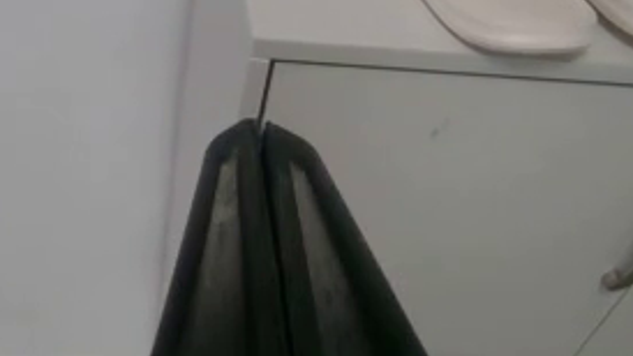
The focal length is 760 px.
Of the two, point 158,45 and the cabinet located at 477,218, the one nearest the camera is the cabinet located at 477,218.
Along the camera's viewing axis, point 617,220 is 37 centimetres out.
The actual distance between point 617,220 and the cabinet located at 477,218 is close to 7 centimetres.
